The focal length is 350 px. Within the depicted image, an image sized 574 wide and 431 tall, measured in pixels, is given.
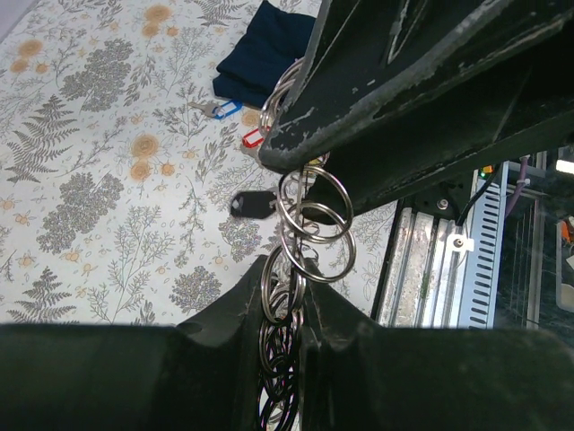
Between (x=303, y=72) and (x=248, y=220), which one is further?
(x=248, y=220)

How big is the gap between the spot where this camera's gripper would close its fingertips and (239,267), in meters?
0.294

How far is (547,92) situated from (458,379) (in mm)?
88

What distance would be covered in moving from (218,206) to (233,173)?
0.054m

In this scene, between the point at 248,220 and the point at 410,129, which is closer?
the point at 410,129

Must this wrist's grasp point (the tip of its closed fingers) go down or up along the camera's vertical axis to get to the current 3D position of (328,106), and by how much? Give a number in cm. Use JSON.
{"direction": "up", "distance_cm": 4.5}

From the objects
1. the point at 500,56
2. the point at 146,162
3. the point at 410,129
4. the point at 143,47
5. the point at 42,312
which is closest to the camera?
the point at 500,56

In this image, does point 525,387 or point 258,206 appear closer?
point 525,387

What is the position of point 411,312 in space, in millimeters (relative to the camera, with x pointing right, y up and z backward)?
(144, -110, -411)

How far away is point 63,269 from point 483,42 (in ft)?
1.635

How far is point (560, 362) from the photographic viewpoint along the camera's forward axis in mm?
32

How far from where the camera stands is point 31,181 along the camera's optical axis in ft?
1.588

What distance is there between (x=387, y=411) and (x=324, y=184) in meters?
0.081

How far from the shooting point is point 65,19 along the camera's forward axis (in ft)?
2.000

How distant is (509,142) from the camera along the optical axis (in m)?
0.093

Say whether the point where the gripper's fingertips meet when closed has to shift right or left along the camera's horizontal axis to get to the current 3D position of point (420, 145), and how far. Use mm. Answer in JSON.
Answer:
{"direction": "right", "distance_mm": 40}

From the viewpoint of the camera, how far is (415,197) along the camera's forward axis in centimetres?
46.1

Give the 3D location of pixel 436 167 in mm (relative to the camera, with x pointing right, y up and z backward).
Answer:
(40, 14, -95)

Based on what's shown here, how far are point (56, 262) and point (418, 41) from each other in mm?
496

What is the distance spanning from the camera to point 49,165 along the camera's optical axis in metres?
0.494

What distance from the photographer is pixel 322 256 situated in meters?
0.438

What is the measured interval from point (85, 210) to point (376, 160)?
0.473m

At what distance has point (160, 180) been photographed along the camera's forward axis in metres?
0.482

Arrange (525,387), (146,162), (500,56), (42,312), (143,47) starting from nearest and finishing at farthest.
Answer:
1. (525,387)
2. (500,56)
3. (42,312)
4. (146,162)
5. (143,47)

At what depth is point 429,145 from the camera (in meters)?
0.095

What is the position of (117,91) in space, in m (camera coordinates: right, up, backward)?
(-0.270, 0.203, -0.544)

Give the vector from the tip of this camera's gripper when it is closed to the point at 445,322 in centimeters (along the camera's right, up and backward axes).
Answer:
(18.7, -10.2, -25.7)
